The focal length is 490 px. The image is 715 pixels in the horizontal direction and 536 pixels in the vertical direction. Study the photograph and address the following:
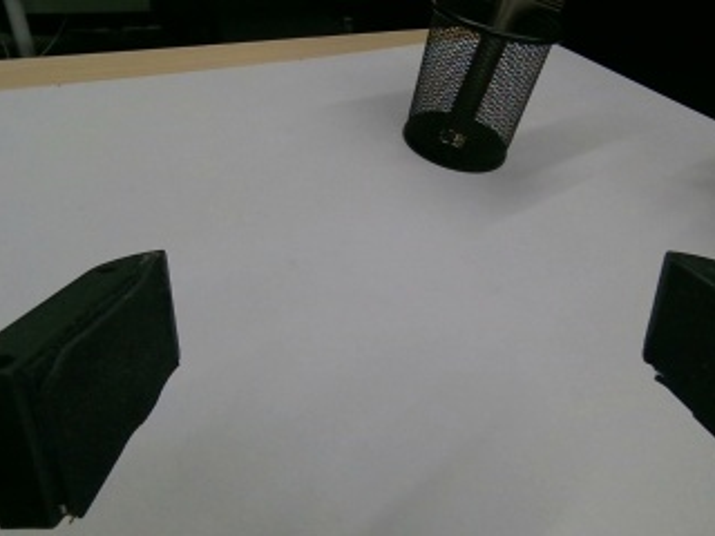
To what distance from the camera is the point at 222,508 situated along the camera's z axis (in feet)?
0.540

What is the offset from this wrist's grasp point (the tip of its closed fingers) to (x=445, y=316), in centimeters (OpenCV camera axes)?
(3.0, 2.2, 13.6)

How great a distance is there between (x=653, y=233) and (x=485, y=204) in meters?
0.127

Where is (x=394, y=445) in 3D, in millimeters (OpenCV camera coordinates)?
(15, 70, 190)

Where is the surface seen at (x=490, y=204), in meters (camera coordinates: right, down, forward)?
(0.091, -0.044, 0.329)

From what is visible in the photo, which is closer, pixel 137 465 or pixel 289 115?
pixel 137 465

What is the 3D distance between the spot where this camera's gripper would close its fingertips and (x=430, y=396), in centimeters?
11.4

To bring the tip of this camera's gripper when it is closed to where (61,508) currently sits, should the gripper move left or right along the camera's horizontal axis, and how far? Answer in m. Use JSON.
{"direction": "left", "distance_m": 0.053}

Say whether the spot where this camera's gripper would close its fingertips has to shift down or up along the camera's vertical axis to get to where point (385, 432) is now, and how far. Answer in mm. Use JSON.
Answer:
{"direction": "down", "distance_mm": 64}

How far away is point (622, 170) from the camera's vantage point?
15.82 inches

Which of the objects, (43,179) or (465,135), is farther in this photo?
(465,135)

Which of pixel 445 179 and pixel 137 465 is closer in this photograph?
pixel 137 465

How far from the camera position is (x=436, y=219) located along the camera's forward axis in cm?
30.6

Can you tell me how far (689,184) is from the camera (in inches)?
16.05

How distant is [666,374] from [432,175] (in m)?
0.272

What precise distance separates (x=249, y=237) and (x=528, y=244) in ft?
0.562

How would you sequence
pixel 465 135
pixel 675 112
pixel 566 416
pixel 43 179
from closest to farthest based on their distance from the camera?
1. pixel 566 416
2. pixel 43 179
3. pixel 465 135
4. pixel 675 112

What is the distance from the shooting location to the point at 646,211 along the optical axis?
14.20 inches

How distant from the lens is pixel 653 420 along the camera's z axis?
21.9 centimetres

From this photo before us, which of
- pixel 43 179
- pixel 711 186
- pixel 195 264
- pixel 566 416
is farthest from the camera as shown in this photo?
pixel 711 186

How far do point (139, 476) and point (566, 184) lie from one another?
0.338m

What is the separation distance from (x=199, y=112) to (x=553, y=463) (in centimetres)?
31.6

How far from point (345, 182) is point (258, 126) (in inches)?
3.40

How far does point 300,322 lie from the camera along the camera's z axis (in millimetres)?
228

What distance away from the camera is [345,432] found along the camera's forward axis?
0.628 feet

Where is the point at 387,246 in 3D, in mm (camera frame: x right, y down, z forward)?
(18, -12, 279)

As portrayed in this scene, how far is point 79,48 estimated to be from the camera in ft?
5.697
